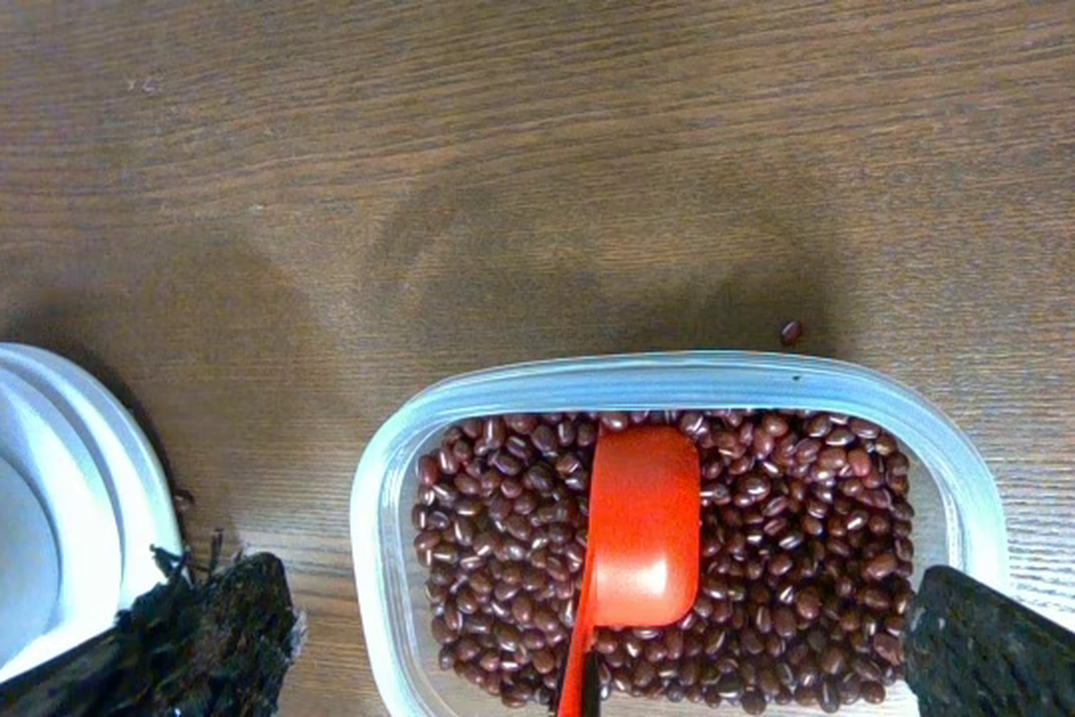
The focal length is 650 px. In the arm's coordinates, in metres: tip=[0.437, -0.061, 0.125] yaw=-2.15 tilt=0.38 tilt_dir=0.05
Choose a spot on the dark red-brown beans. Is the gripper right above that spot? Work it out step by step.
Dark red-brown beans: at (813, 538)
Going straight down, the gripper lands at: (673, 460)
Gap right in the image ≈ 0.036 m
Gap up in the image ≈ -0.024 m
Image right, in the arm's axes = (cos(yaw), sin(yaw)) = (cos(-2.15), sin(-2.15)) = (-0.547, -0.837)
Image up, in the arm's axes = (-sin(yaw), cos(yaw)) = (0.837, -0.547)
Move = gap right * image right + gap up * image up = 0.036 * (-0.547, -0.837) + (-0.024) * (0.837, -0.547) = (-0.040, -0.017) m
Target = tip + move = (0.437, -0.061) + (-0.040, -0.017) = (0.397, -0.078) m
Length of the move = sqrt((-0.040)^2 + (-0.017)^2) = 0.043 m
Lined up (within 0.02 m)? 0.043 >= 0.02, so no
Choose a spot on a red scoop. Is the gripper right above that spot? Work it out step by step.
Red scoop: at (644, 522)
Going straight down, the gripper lands at: (673, 460)
Gap right in the image ≈ -0.005 m
Gap up in the image ≈ -0.011 m
Image right, in the arm's axes = (cos(yaw), sin(yaw)) = (cos(-2.15), sin(-2.15)) = (-0.547, -0.837)
Image up, in the arm's axes = (-sin(yaw), cos(yaw)) = (0.837, -0.547)
Move = gap right * image right + gap up * image up = -0.005 * (-0.547, -0.837) + (-0.011) * (0.837, -0.547) = (-0.006, 0.010) m
Target = tip + move = (0.437, -0.061) + (-0.006, 0.010) = (0.431, -0.051) m
Length of the move = sqrt((-0.006)^2 + 0.010^2) = 0.012 m
Lined up (within 0.02 m)? 0.012 < 0.02, so yes
